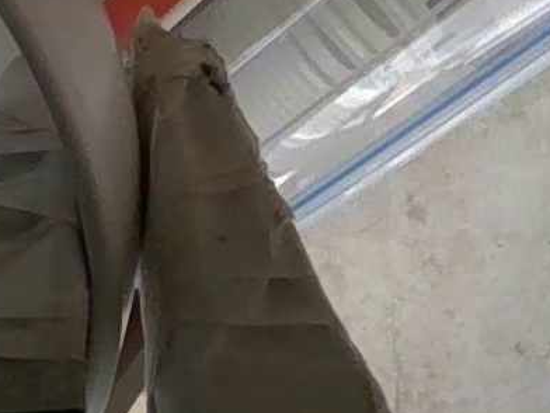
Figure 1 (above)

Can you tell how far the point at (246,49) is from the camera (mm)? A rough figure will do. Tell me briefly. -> Maybe 357 mm.
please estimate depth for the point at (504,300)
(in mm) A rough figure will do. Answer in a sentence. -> I'd estimate 682 mm.
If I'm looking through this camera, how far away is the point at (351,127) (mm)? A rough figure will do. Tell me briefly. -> Estimated at 351 mm.
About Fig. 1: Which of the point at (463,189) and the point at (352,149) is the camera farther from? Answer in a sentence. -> That's the point at (463,189).
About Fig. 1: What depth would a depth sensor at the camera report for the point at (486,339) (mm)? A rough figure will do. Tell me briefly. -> Close to 697 mm.
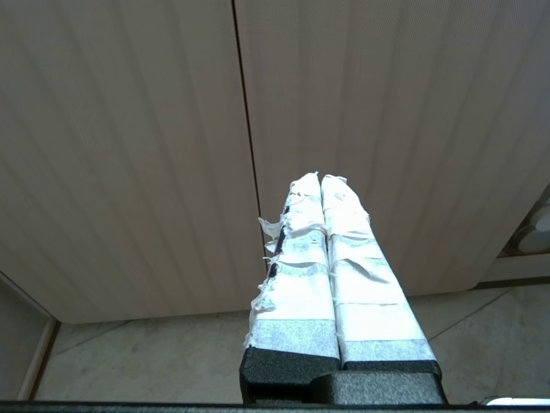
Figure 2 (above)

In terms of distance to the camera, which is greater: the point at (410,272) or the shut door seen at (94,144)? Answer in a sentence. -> The point at (410,272) is deeper.
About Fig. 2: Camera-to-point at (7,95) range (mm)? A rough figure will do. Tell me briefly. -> Roughly 363 mm from the viewpoint.
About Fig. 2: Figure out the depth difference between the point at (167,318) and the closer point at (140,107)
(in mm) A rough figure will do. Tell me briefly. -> 410 mm, approximately.
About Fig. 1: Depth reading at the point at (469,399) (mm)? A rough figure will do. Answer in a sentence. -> It's about 718 mm away.
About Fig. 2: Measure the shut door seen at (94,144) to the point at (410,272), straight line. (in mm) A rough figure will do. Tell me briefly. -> Approximately 548 mm.
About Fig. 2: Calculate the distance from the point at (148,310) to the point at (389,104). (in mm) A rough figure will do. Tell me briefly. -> Just about 572 mm.
